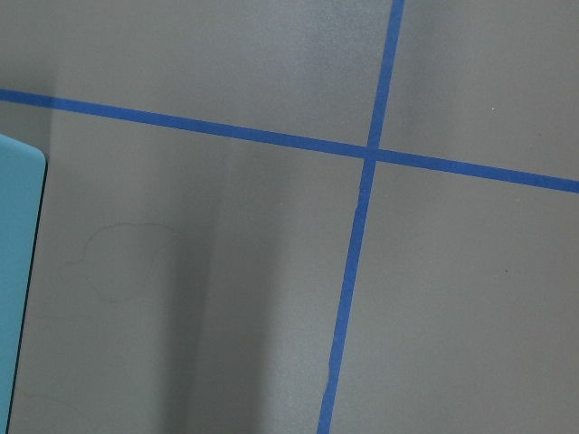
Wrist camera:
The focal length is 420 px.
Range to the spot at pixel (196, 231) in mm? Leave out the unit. 370
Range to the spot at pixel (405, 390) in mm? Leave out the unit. 364
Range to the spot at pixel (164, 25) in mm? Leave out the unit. 368
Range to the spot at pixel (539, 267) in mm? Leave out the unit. 358
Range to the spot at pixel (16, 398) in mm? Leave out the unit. 377
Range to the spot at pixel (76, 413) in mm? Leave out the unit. 376
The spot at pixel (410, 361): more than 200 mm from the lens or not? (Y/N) Y
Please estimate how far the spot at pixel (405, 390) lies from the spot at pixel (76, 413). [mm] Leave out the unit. 295
